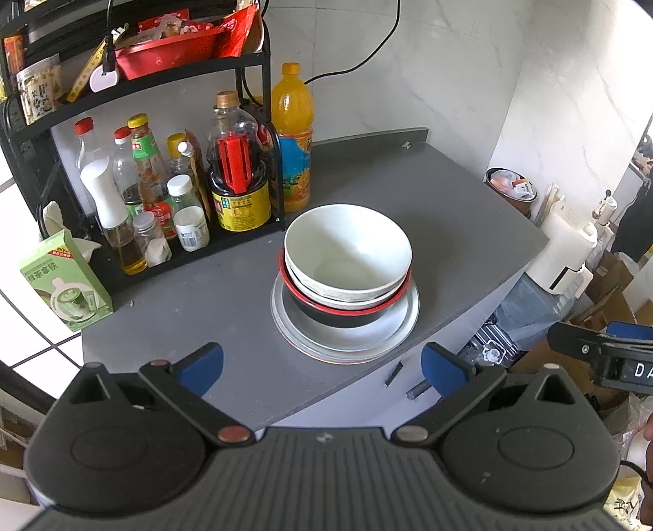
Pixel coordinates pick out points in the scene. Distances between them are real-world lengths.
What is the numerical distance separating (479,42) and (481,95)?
23.0cm

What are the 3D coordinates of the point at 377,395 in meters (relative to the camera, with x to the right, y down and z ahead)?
(0.127, 0.287, 0.663)

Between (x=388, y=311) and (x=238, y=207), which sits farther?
(x=238, y=207)

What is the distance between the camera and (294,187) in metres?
0.55

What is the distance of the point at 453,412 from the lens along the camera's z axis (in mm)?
67

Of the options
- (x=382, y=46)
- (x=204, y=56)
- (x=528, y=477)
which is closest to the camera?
(x=528, y=477)

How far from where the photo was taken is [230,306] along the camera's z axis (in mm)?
450

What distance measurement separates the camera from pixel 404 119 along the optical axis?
31.45 inches

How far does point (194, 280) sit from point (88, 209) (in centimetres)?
32.3

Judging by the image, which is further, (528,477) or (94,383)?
(94,383)

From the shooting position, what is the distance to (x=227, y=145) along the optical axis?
39.9 centimetres

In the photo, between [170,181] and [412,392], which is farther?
[412,392]

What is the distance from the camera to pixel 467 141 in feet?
3.39

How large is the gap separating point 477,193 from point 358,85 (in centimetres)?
41.1

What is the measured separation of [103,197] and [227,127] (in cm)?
21.3

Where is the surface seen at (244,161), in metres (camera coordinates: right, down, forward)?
(-0.125, -0.176, 0.450)

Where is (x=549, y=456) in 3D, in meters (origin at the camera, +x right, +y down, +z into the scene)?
(0.048, 0.039, 0.042)

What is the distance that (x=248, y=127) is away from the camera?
421 mm

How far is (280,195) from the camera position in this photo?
1.645 ft

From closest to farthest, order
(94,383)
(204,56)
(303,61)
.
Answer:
(94,383), (204,56), (303,61)

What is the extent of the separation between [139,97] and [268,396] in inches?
21.86

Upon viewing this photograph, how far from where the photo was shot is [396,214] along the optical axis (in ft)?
2.04

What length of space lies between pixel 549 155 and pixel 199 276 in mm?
1341
